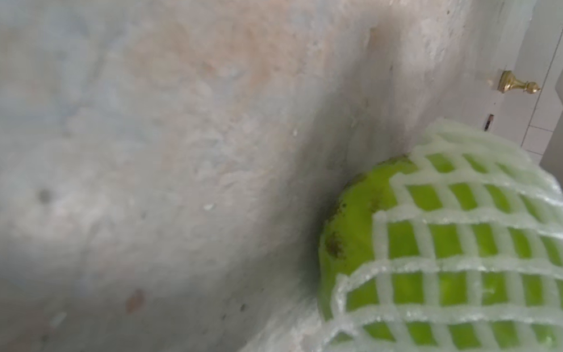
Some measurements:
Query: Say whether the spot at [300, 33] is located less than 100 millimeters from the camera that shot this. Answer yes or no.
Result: Yes
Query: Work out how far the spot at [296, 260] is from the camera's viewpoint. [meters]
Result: 0.108 meters
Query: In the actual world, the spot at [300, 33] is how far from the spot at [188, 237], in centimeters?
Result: 4.1 centimeters
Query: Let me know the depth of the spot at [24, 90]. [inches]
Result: 1.6 inches
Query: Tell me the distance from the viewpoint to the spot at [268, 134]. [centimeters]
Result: 7.5 centimeters
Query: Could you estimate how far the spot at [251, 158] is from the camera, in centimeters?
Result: 7.4 centimeters
